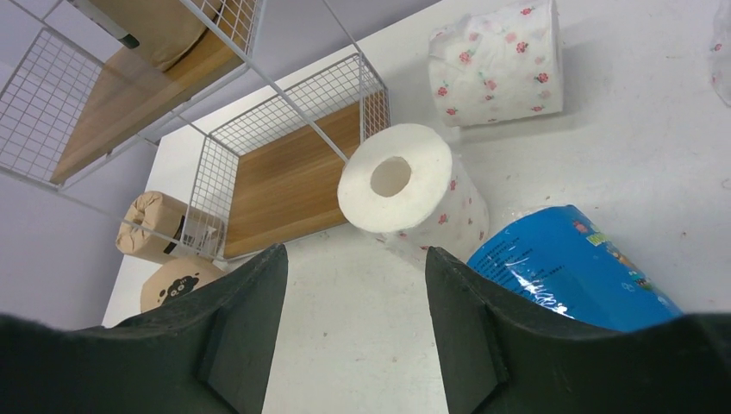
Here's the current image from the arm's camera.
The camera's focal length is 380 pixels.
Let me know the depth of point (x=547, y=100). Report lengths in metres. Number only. 0.346
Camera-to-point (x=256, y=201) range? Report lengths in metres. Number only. 0.582
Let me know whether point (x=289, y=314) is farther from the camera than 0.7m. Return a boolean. false
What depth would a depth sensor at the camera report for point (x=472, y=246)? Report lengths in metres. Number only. 0.363
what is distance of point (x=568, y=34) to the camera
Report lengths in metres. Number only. 0.425
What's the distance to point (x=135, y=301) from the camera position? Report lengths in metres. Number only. 0.673
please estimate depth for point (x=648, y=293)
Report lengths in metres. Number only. 0.218
